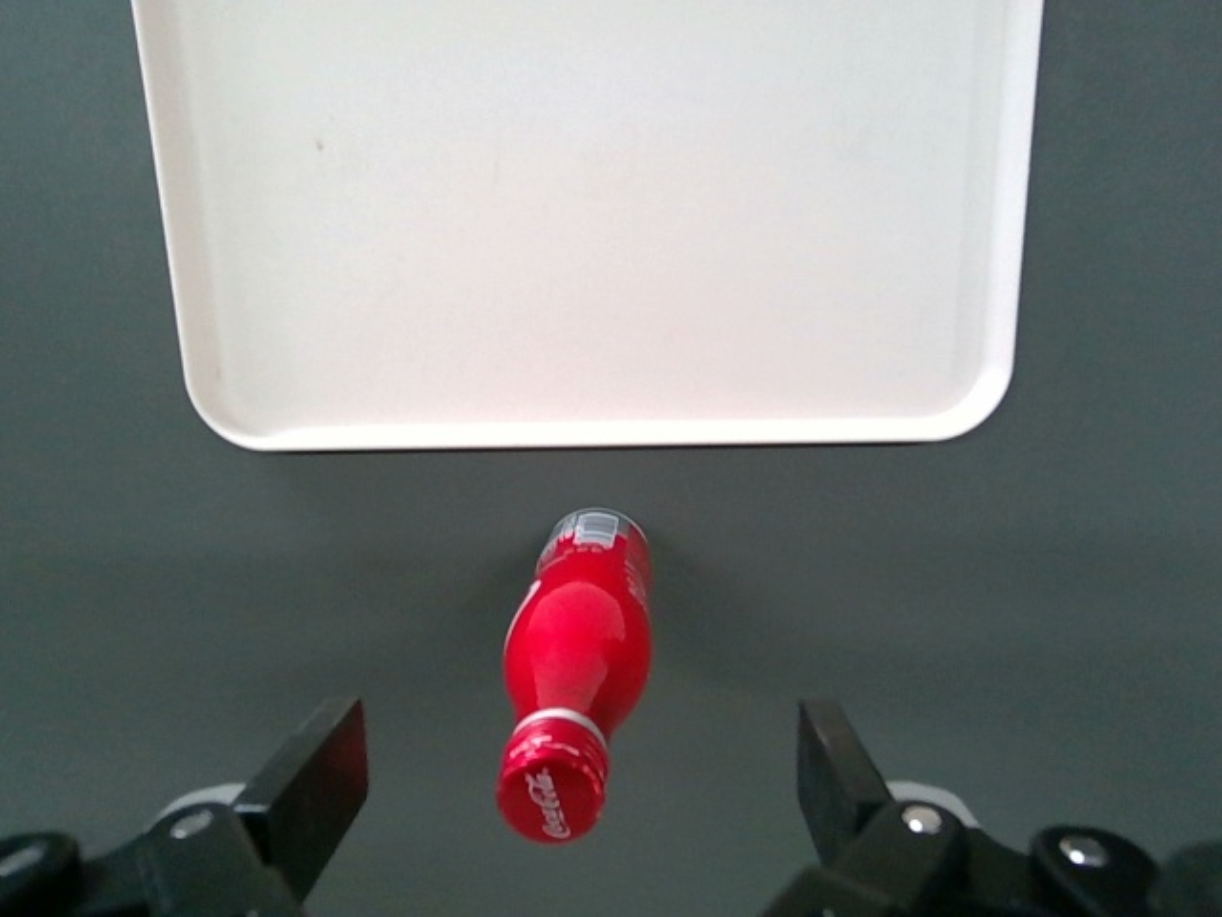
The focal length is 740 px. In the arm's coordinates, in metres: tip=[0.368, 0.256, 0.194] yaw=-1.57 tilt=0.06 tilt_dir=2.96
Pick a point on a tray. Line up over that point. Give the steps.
Tray: at (472, 224)
Where the gripper would land: (605, 490)
Gap right in the picture ~ -0.056 m
Gap up in the picture ~ 0.124 m
Picture right, in the arm's axes = (cos(yaw), sin(yaw)) = (cos(-1.57), sin(-1.57)) = (0.001, -1.000)
Picture up, in the arm's axes = (-sin(yaw), cos(yaw)) = (1.000, 0.001)
Move = gap right * picture right + gap up * picture up = -0.056 * (0.001, -1.000) + 0.124 * (1.000, 0.001) = (0.124, 0.056) m
Target = tip + move = (0.368, 0.256) + (0.124, 0.056) = (0.492, 0.312) m
Length of the move = sqrt(0.124**2 + 0.056**2) = 0.136 m
Lined up to begin with (within 0.02 m)? 0.136 >= 0.02, so no
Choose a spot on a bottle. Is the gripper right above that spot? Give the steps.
Bottle: at (579, 650)
Where the gripper would land: (605, 490)
Gap right in the picture ~ -0.005 m
Gap up in the picture ~ -0.024 m
Picture right, in the arm's axes = (cos(yaw), sin(yaw)) = (cos(-1.57), sin(-1.57)) = (0.001, -1.000)
Picture up, in the arm's axes = (-sin(yaw), cos(yaw)) = (1.000, 0.001)
Move = gap right * picture right + gap up * picture up = -0.005 * (0.001, -1.000) + (-0.024) * (1.000, 0.001) = (-0.024, 0.005) m
Target = tip + move = (0.368, 0.256) + (-0.024, 0.005) = (0.344, 0.261) m
Length of the move = sqrt((-0.024)**2 + 0.005**2) = 0.025 m
Lined up (within 0.02 m)? 0.025 >= 0.02, so no
